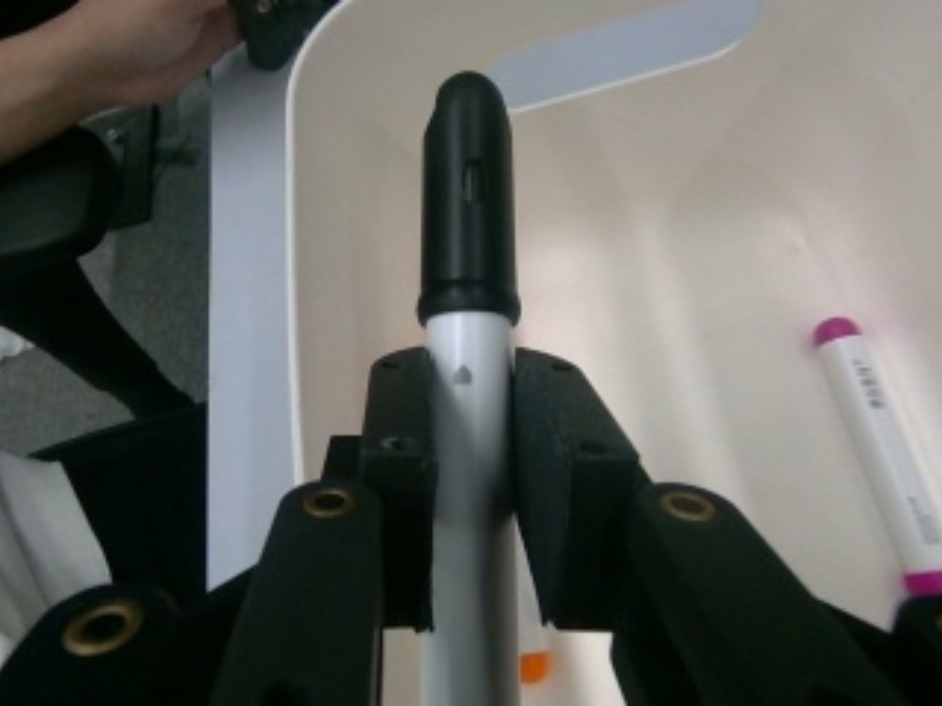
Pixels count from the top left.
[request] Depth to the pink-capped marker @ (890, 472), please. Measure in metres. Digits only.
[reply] 0.208
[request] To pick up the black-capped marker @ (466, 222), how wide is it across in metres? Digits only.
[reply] 0.016
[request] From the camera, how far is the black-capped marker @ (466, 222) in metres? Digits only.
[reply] 0.110
